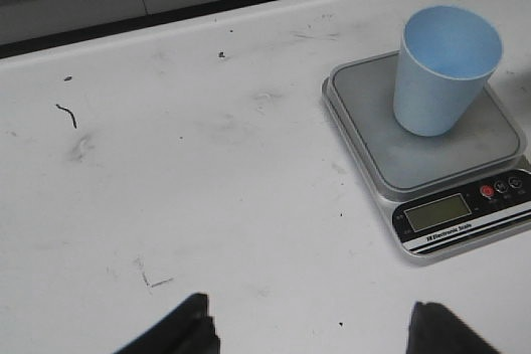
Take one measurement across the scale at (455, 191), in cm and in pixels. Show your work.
Actual size ≈ 14.8 cm
Opposite edges: (365, 181), (506, 111)
Size in the image = √((506 - 365)² + (181 - 111)²) = 157 px
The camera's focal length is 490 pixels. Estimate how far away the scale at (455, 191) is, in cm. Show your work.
Depth = focal length · actual size / size in the image = 490 · 14.8 / 157 = 46.2 cm
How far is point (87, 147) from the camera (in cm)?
44.1
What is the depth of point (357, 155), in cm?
43.3
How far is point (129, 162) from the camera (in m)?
0.437
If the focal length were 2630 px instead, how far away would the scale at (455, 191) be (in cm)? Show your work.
Depth = focal length · actual size / size in the image = 2630 · 14.8 / 157 = 247.9 cm
